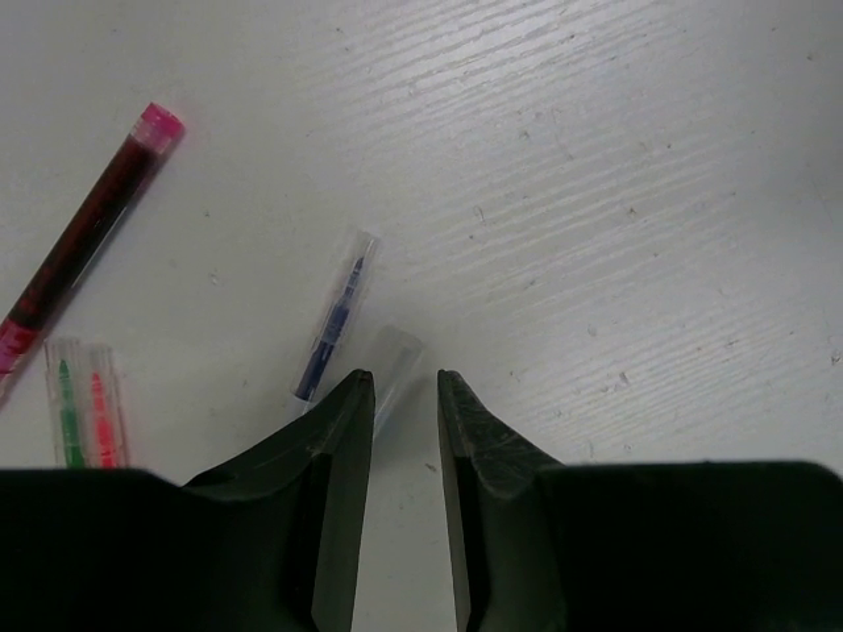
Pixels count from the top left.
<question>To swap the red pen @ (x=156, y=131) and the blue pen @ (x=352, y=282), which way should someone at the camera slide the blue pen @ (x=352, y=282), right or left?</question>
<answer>left</answer>
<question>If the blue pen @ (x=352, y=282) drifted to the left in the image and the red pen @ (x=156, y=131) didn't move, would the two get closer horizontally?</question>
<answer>yes</answer>
